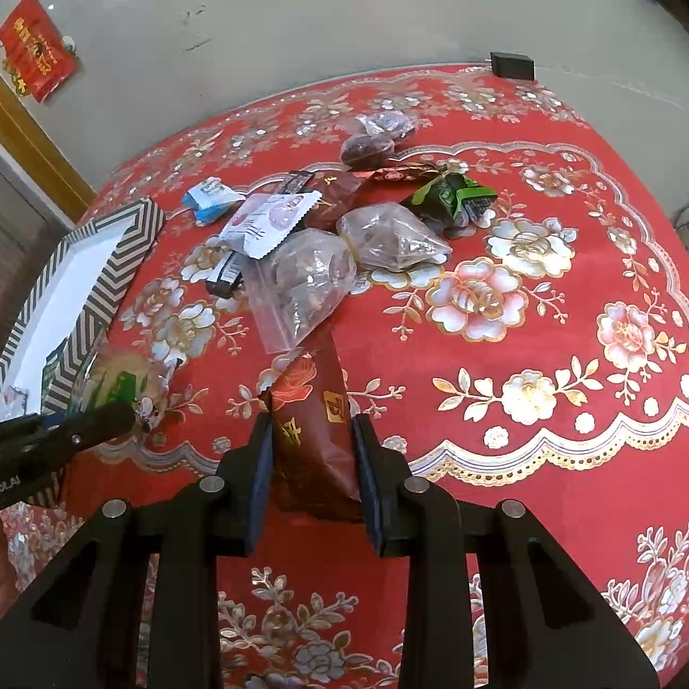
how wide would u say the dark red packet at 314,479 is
approximately 2.6 cm
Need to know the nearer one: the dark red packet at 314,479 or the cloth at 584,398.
the dark red packet
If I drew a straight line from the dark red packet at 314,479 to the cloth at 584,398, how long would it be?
approximately 14.3 cm
